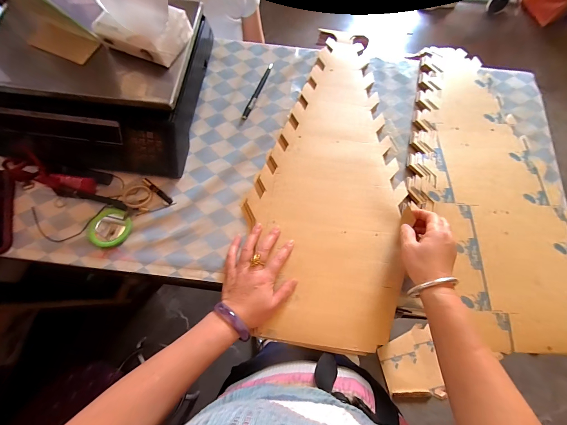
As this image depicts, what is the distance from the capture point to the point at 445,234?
0.367 meters

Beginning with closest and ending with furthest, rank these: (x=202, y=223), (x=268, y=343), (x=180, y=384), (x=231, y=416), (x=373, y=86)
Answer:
1. (x=231, y=416)
2. (x=180, y=384)
3. (x=202, y=223)
4. (x=373, y=86)
5. (x=268, y=343)

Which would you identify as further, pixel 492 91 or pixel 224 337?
pixel 492 91

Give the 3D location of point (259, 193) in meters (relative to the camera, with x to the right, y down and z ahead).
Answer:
(-0.043, -0.035, 0.476)

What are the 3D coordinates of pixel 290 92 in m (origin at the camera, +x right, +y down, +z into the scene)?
(0.015, -0.252, 0.559)

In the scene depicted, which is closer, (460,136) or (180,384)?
(180,384)

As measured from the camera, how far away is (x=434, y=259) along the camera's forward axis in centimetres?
34.9

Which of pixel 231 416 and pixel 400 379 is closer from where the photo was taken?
pixel 231 416

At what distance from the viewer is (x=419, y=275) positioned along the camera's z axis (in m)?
0.354

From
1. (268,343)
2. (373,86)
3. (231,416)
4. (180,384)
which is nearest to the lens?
(231,416)

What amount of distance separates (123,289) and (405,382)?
4.201ft

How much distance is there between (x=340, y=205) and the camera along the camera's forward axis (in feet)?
1.531

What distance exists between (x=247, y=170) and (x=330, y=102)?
220 millimetres

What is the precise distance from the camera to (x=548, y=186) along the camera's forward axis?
1.605 ft

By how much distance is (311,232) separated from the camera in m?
0.455

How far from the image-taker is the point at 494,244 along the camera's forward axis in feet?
1.446

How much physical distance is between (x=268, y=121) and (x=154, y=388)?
46.3 centimetres

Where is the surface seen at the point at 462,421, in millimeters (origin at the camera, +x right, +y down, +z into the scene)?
(193, 226, 287)

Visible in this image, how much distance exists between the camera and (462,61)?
0.582m

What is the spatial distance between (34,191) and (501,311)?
81.9 cm

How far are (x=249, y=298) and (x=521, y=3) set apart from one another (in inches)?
108.50

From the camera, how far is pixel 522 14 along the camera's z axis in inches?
73.08

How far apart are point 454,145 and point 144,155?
1.864ft
